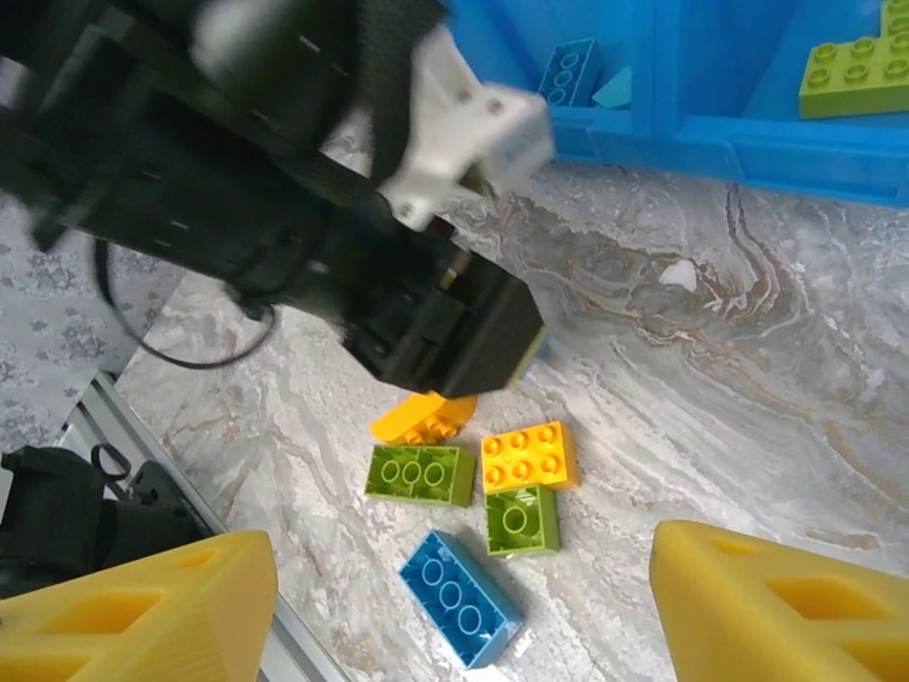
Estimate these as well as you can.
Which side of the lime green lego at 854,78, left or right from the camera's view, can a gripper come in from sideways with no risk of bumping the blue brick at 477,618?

right

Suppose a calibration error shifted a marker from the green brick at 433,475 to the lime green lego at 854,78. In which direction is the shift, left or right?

right

